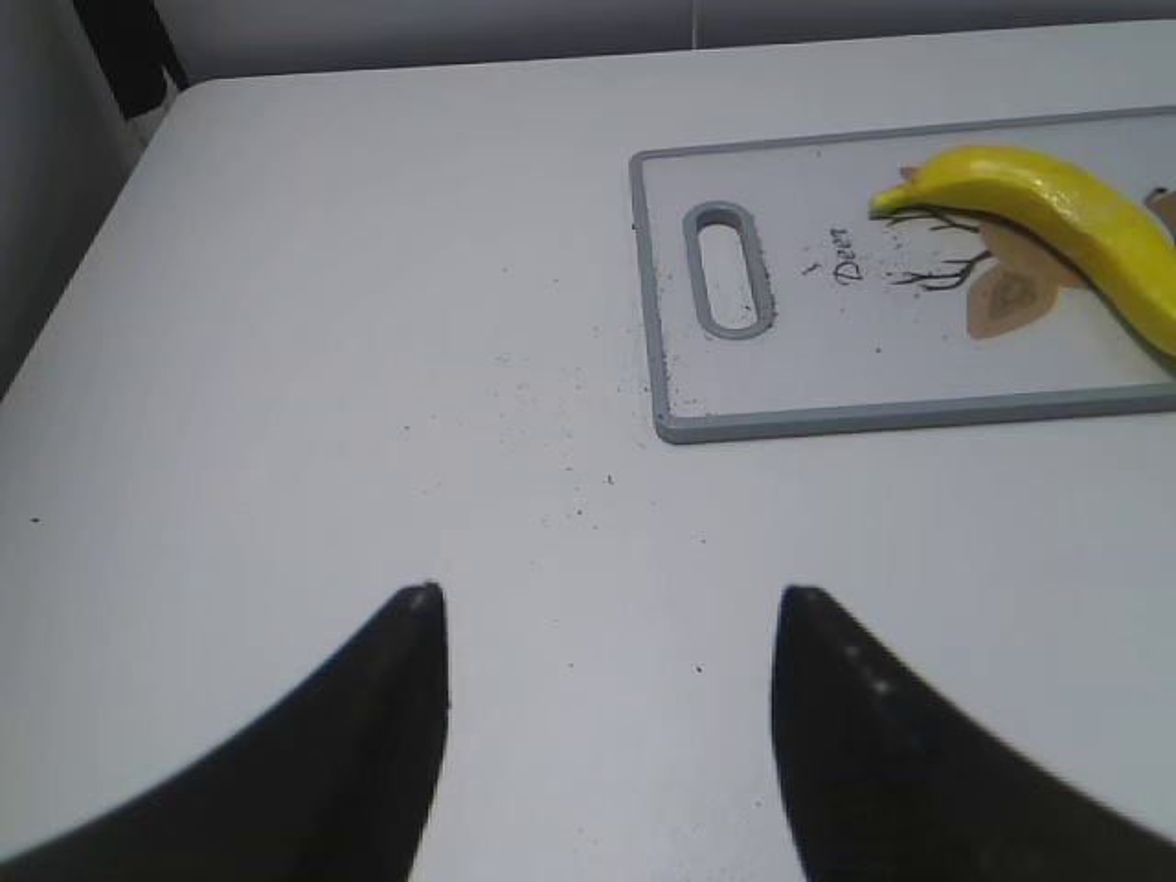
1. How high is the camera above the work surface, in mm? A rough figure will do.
333 mm
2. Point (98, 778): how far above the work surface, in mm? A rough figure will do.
0 mm
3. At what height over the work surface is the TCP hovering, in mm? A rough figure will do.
220 mm
